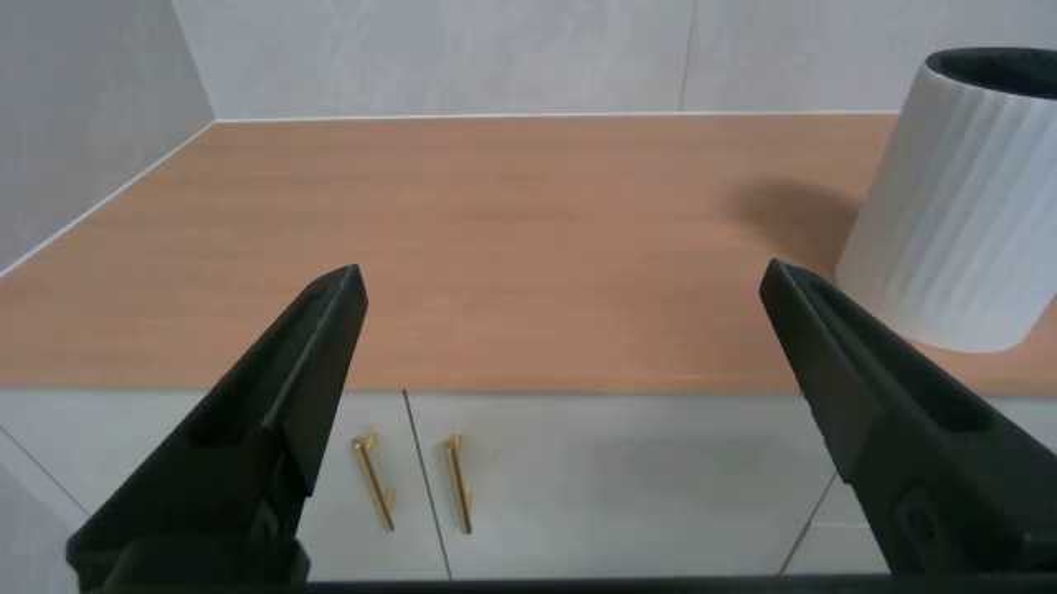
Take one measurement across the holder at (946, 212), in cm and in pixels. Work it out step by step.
True size ≈ 23.1 cm
Opposite edges: (946, 50), (946, 348)
Size in the image = 348 - 50 = 298 px
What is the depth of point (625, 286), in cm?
51.7
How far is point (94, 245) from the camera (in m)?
0.611
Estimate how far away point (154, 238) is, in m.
0.615
